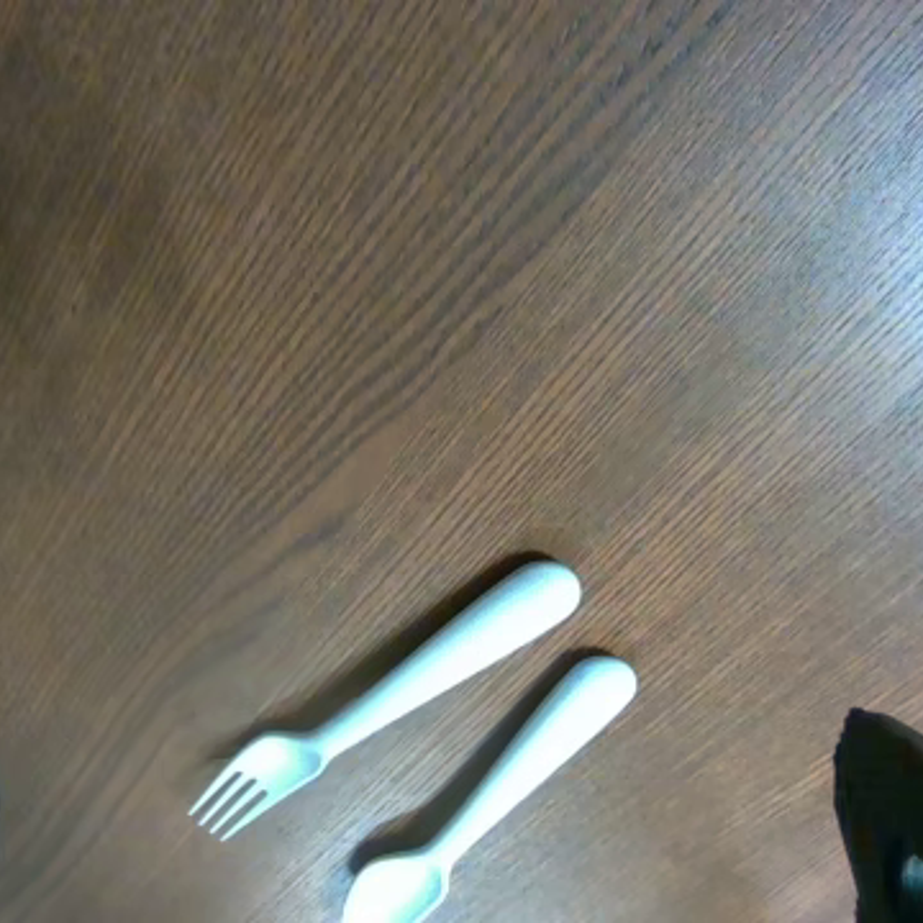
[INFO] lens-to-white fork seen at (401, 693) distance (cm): 26.3
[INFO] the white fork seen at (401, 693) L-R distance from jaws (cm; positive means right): 0.2
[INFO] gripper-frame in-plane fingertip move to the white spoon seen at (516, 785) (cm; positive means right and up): (4.1, -14.5)
